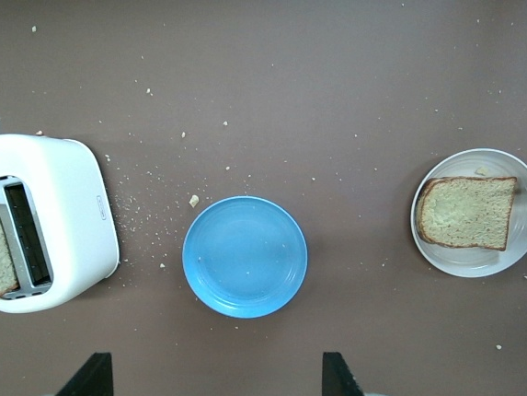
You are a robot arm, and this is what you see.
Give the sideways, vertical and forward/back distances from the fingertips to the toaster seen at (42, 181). Left by 23 cm, up by 9 cm, forward by 27 cm.
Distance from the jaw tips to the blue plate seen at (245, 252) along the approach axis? ~42 cm.
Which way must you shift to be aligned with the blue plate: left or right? Right.
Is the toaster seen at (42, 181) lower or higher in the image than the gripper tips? Higher.
